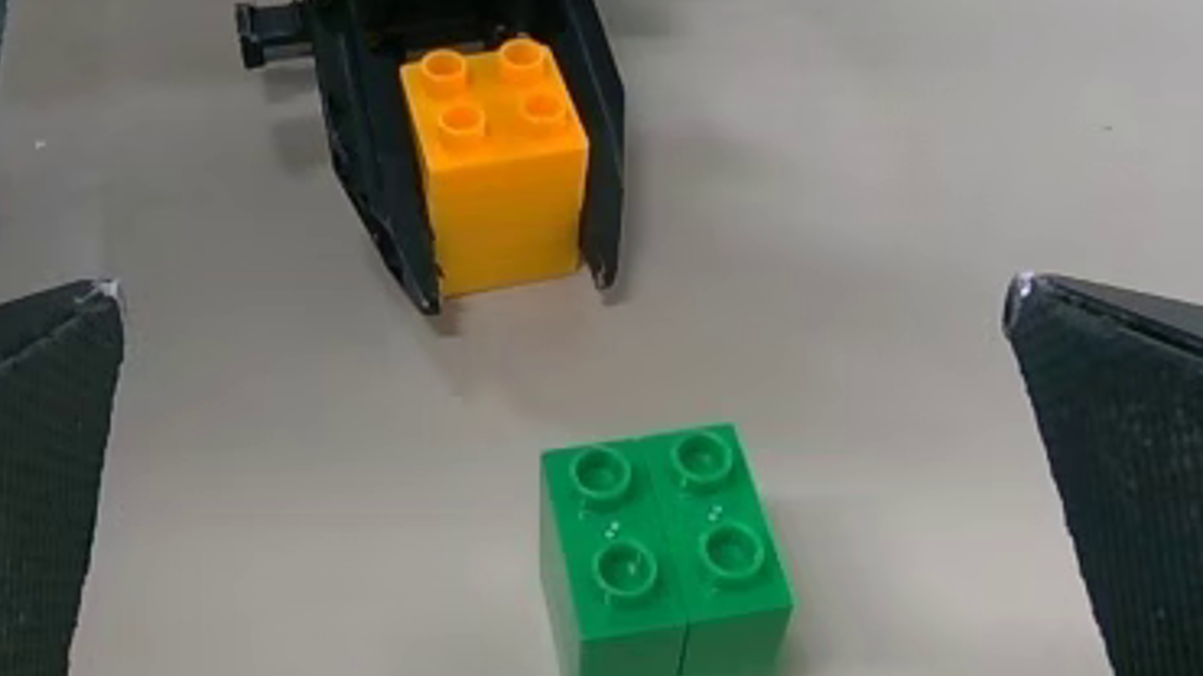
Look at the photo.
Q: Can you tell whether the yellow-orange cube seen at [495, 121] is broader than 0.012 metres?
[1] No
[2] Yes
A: [2]
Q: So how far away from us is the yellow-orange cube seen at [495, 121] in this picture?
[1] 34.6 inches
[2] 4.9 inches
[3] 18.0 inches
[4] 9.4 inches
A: [4]
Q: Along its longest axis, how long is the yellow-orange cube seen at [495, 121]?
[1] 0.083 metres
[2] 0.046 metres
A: [2]
